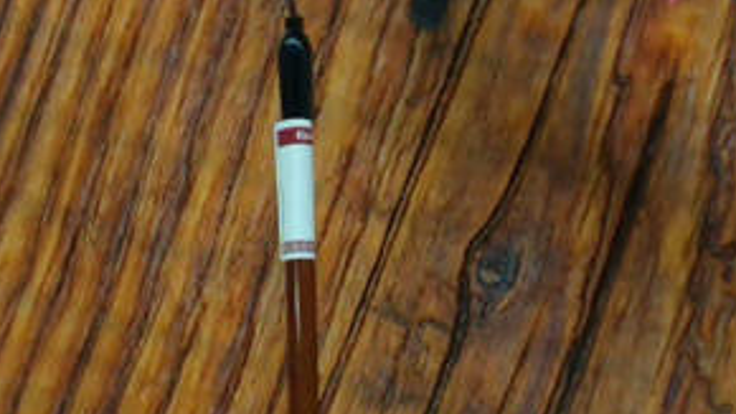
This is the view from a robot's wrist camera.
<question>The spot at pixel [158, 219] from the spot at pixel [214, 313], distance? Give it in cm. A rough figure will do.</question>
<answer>5 centimeters</answer>
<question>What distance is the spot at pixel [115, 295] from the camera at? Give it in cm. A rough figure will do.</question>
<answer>51 centimeters</answer>
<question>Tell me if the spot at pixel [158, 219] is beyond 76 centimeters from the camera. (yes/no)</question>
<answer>no</answer>
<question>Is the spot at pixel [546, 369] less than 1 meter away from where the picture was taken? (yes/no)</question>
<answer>yes</answer>
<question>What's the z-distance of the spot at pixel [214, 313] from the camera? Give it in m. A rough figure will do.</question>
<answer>0.51 meters</answer>
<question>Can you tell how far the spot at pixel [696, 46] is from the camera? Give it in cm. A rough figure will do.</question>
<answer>53 centimeters</answer>
